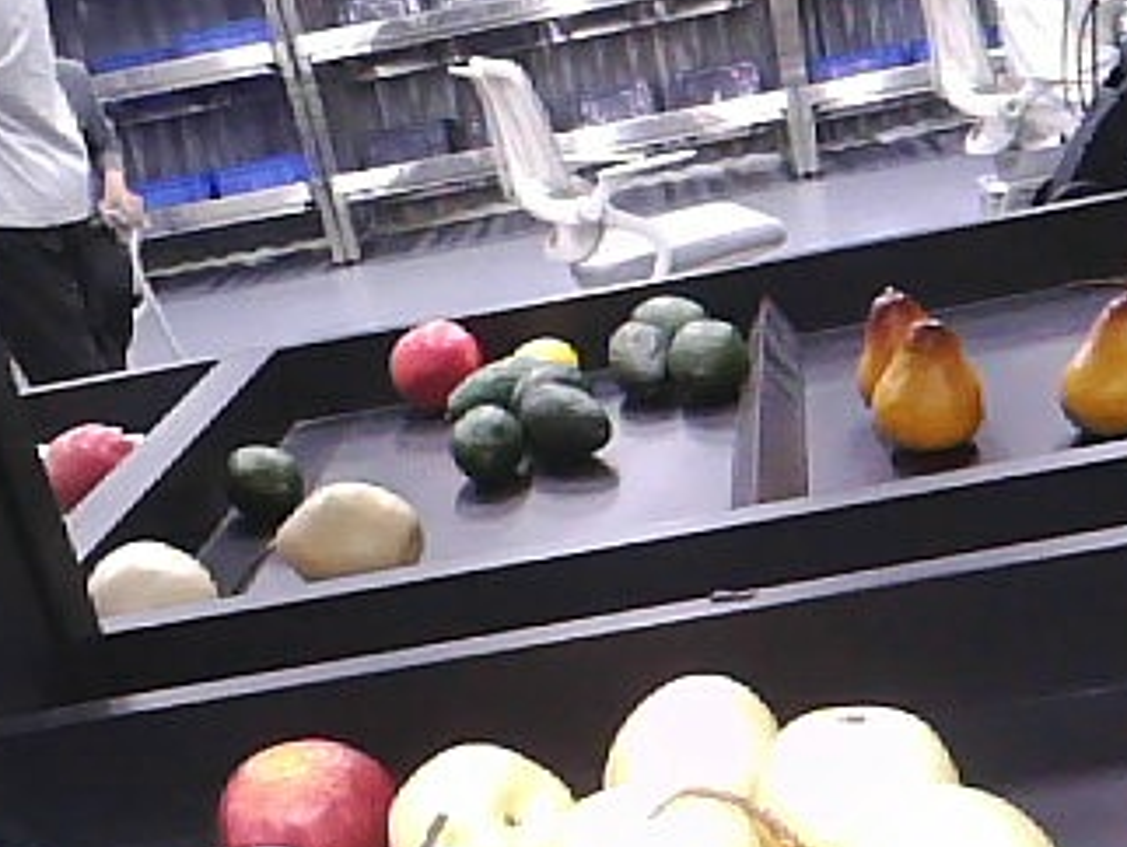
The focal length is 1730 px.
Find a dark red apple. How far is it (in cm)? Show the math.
Location: (439, 351)
Opposite edges: (402, 394), (459, 328)
Apparent size = √((459 − 402)² + (394 − 328)²) = 87 px
True size ≈ 7.8 cm
Depth = focal length × true size / apparent size = 1730 × 7.8 / 87 = 155.1 cm
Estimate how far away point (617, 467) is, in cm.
128.9
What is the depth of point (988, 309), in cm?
150.9
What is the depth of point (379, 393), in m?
1.58
